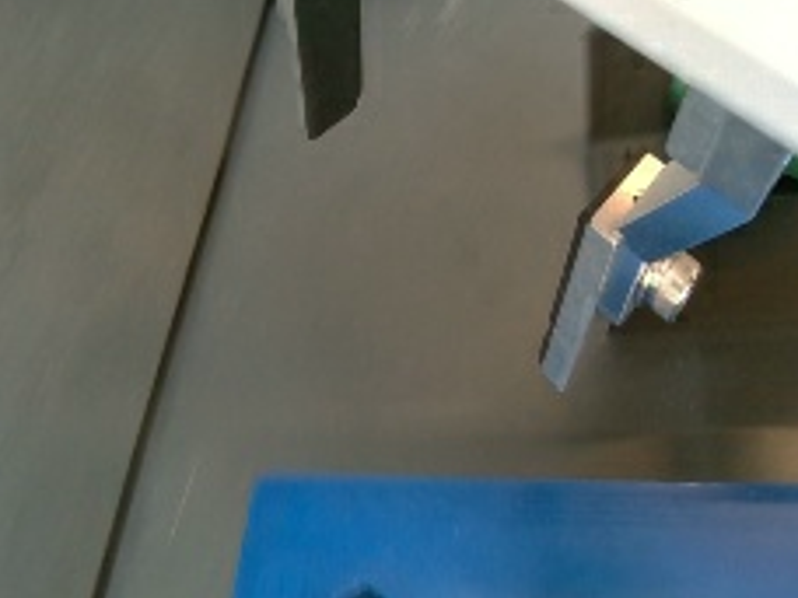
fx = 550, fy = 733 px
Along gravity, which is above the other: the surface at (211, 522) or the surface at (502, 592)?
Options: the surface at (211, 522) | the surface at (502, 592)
the surface at (502, 592)

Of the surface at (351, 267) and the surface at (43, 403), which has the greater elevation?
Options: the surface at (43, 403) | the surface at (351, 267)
the surface at (43, 403)

